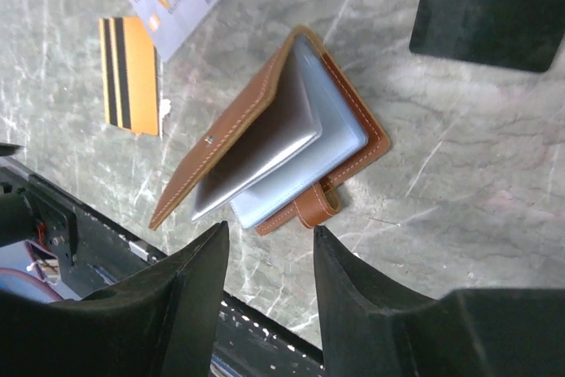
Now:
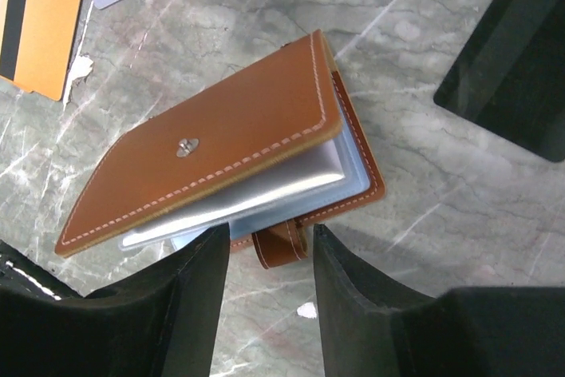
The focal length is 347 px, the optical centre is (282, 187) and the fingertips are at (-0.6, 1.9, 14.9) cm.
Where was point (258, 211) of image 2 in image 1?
[264, 177]
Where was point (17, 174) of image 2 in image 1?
[145, 193]
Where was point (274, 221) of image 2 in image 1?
[300, 188]
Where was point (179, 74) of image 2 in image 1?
[222, 92]
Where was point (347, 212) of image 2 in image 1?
[363, 168]
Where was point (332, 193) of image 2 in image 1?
[332, 153]
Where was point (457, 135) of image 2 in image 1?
[440, 75]
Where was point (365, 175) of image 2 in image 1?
[361, 132]
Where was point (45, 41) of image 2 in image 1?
[141, 96]
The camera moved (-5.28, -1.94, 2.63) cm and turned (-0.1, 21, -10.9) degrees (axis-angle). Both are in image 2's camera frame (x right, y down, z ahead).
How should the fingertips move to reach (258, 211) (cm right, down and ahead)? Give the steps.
In image 1: (264, 177)
Lens distortion: small
Corrected for the turn = (264, 177) rotated by (0.1, -21, 10.9) degrees = (131, 159)
Disparity in x = 131 - 258 = -127 px
Pixels from centre = 131 - 282 = -151 px
Depth = (focal length × move right - pixels from centre × move ahead) / disparity = (347 × (-5.28) - (-151) × 2.63) / (-127) = (-1832.16 - (-397.13)) / (-127) = -1435.03 / (-127) = 11.3 cm
Right of the camera = (x - centre x) × depth / focal length = (258 - 282) × 11.3 / 347 = -0.8 cm
Down from the camera = (y - centre y) × depth / focal length = (211 - 187) × 11.3 / 347 = 0.8 cm
From the fingertips = (right, down, depth) - fingertips = (-0.8, 0.8, 11.3) - (-0.6, 1.9, 14.9) = (-0.2, -1.1, -3.6) cm
Would the fingertips close on that exact spot? no
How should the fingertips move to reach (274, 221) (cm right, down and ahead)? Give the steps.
In image 1: (300, 188)
Lens distortion: small
Corrected for the turn = (300, 188) rotated by (0.1, -21, 10.9) degrees = (169, 178)
Disparity in x = 169 - 274 = -105 px
Pixels from centre = 169 - 282 = -113 px
Depth = (focal length × move right - pixels from centre × move ahead) / disparity = (347 × (-5.28) - (-113) × 2.63) / (-105) = (-1832.16 - (-297.19)) / (-105) = -1534.97 / (-105) = 14.6 cm
Right of the camera = (x - centre x) × depth / focal length = (274 - 282) × 14.6 / 347 = -0.3 cm
Down from the camera = (y - centre y) × depth / focal length = (221 - 187) × 14.6 / 347 = 1.4 cm
From the fingertips = (right, down, depth) - fingertips = (-0.3, 1.4, 14.6) - (-0.6, 1.9, 14.9) = (0.3, -0.5, -0.3) cm
Would the fingertips close on that exact spot? yes
